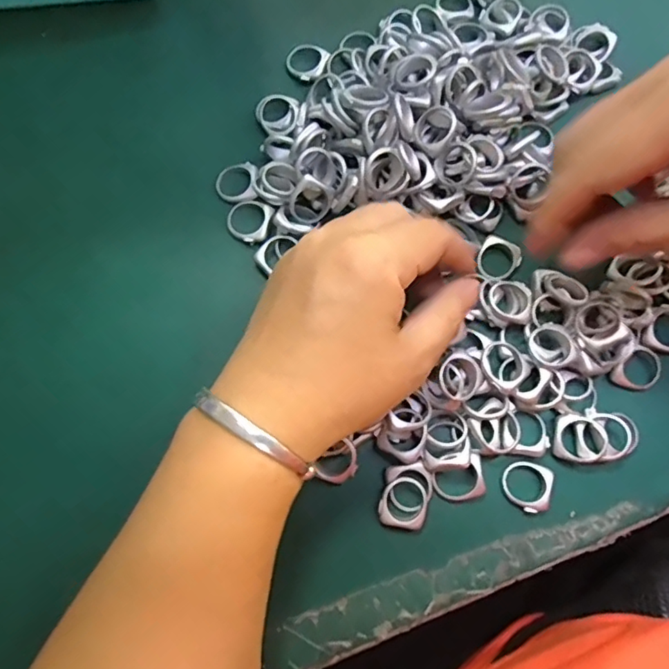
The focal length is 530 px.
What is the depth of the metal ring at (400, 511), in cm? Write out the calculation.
Endpoints: (403, 476), (403, 530)
Real size ≈ 2.4 cm
Size in pixels = 530 − 476 = 54 px
Distance = focal length × real size ÷ size in pixels = 530 × 2.4 ÷ 54 = 23.6 cm
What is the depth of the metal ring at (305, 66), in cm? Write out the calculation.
Endpoints: (287, 55), (323, 71)
Real size ≈ 2.2 cm
Size in pixels = √((323 − 287)² + (71 − 55)²) = 39 px
Distance = focal length × real size ÷ size in pixels = 530 × 2.2 ÷ 39 = 29.9 cm
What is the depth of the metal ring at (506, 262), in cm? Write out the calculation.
Endpoints: (492, 234), (492, 281)
Real size ≈ 2.3 cm
Size in pixels = 281 − 234 = 47 px
Distance = focal length × real size ÷ size in pixels = 530 × 2.3 ÷ 47 = 25.9 cm
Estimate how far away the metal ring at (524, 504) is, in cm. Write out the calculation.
Endpoints: (500, 483), (554, 483)
Real size ≈ 2.4 cm
Size in pixels = 554 − 500 = 54 px
Distance = focal length × real size ÷ size in pixels = 530 × 2.4 ÷ 54 = 23.6 cm
